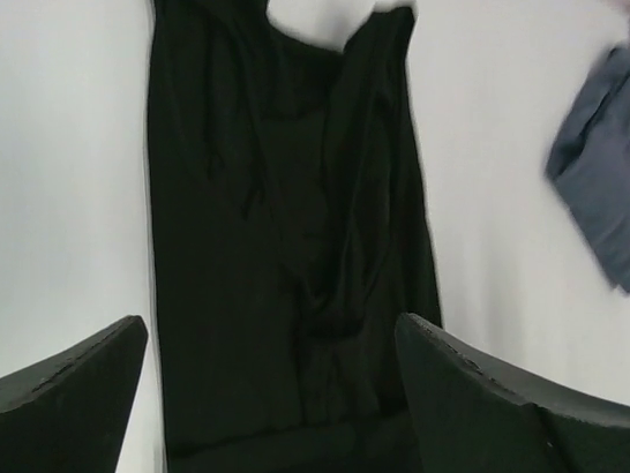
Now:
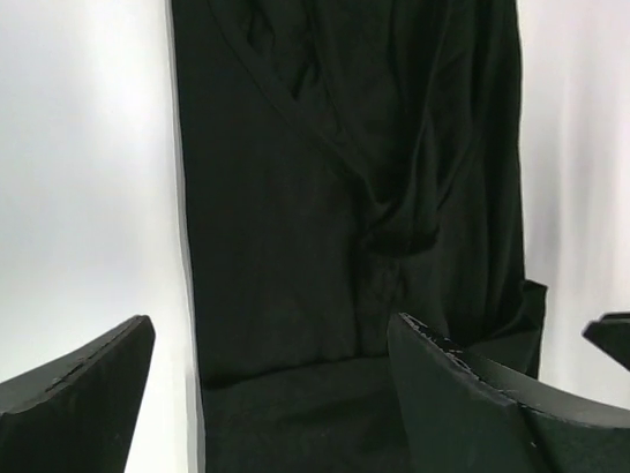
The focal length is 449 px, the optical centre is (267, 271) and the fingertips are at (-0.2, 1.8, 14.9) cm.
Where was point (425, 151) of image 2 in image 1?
[351, 253]
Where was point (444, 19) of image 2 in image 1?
[362, 153]
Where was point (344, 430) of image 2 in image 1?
out of view
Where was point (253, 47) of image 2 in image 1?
[211, 181]
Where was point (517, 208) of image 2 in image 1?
[432, 305]
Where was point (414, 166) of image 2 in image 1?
[343, 266]
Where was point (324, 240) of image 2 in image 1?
[271, 328]
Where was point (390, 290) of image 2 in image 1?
[326, 370]
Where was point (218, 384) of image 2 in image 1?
[182, 453]
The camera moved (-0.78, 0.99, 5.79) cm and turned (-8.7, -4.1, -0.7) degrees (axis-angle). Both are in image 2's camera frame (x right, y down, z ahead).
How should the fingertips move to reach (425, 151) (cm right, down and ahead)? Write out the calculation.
Match in image 1: (351, 253)
Lens distortion: small
Without the rotation = (351, 253) rotated by (8.7, 4.1, 0.7) degrees = (387, 184)
Shift in x = 387 − 425 = -38 px
Pixels from centre = 387 − 267 = 120 px
Depth = (focal length × move right − pixels from centre × move ahead) ÷ shift = (449 × (-0.78) − 120 × 5.79) ÷ (-38) = (-350.22 − 694.8) ÷ (-38) = -1045.02 ÷ (-38) = 27.5 cm
Right of the camera = (x − centre x) × depth ÷ focal length = (425 − 267) × 27.5 ÷ 449 = 9.7 cm
Down from the camera = (y − centre y) × depth ÷ focal length = (151 − 271) × 27.5 ÷ 449 = -7.3 cm
Offset = (right, down, depth) − fingertips = (9.7, -7.3, 27.5) − (-0.2, 1.8, 14.9) = (9.9, -9.1, 12.6) cm
Would closing now pinch that exact spot? no
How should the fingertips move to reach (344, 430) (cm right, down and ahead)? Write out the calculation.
Match in image 1: out of view, so can't triangulate
Depth by eye ≈ 27.4 cm
Right of the camera = (x − centre x) × depth ÷ focal length = (344 − 267) × 27.4 ÷ 449 = 4.7 cm
Down from the camera = (y − centre y) × depth ÷ focal length = (430 − 271) × 27.4 ÷ 449 = 9.7 cm
Offset = (right, down, depth) − fingertips = (4.7, 9.7, 27.4) − (-0.2, 1.8, 14.9) = (4.9, 7.9, 12.5) cm
Would closing now pinch that exact spot? no
